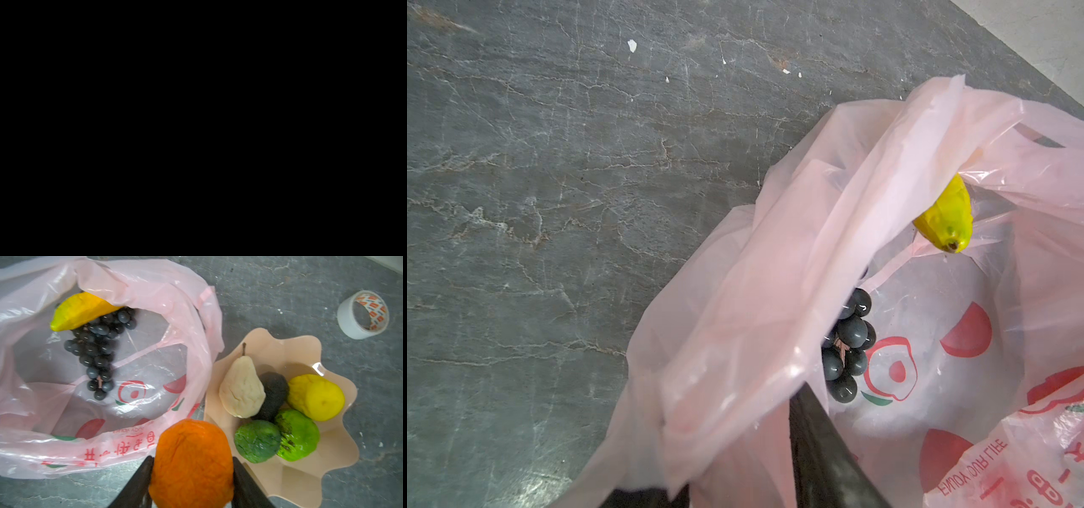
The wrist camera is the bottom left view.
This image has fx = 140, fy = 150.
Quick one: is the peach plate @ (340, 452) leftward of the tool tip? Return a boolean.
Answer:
false
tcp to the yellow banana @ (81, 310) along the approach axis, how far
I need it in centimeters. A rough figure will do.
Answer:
13 centimetres
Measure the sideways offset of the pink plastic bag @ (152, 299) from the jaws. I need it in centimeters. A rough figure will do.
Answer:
left by 4 centimetres
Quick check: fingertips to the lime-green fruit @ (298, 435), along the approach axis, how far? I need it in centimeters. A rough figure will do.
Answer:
8 centimetres
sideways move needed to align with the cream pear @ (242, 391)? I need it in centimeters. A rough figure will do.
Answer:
right by 7 centimetres
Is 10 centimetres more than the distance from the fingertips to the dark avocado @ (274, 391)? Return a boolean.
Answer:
false
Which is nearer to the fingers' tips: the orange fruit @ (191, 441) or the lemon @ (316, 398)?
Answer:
the orange fruit
